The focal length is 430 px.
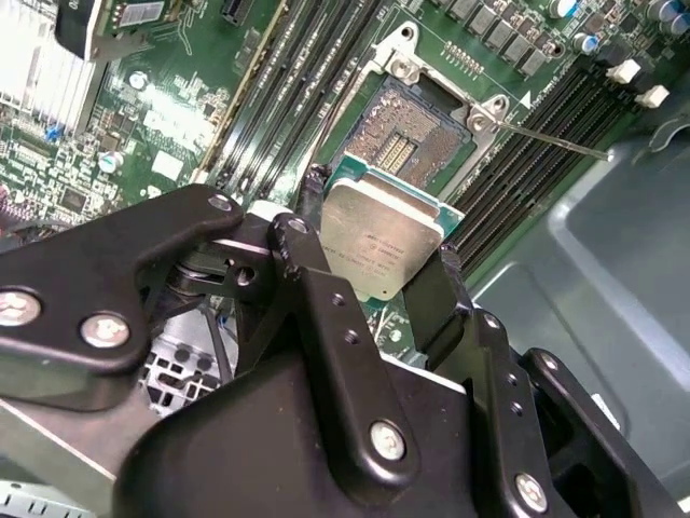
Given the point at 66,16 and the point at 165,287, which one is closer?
the point at 165,287

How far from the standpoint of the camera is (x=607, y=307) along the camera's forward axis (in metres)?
0.18

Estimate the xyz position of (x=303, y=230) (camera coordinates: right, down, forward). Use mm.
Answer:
(-11, -7, 114)

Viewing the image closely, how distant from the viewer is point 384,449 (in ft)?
0.20

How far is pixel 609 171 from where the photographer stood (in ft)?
0.71

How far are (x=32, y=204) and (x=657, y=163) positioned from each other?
31.5 cm

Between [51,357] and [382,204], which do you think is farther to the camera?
[382,204]

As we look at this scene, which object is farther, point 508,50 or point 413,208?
point 508,50

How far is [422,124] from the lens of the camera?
0.21 meters

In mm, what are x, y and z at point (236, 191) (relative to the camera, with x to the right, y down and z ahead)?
(-55, -33, 218)

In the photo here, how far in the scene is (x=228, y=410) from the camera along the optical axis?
6.2cm

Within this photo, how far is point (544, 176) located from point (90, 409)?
22.6 centimetres

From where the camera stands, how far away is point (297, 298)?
0.09 meters

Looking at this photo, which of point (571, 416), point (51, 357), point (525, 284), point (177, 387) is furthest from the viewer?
point (177, 387)

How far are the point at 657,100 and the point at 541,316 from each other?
0.11 m

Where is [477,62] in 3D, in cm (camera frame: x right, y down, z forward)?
(6.1, -8.9, 19.4)

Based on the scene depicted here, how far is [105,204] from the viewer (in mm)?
227

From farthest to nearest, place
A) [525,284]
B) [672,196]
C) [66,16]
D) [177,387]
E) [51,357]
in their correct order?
[177,387] → [525,284] → [672,196] → [66,16] → [51,357]

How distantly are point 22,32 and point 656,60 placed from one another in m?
0.28

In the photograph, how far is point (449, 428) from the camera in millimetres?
81

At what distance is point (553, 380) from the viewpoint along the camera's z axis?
106 mm

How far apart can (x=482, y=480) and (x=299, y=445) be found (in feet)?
0.11

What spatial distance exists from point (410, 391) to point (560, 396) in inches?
1.70
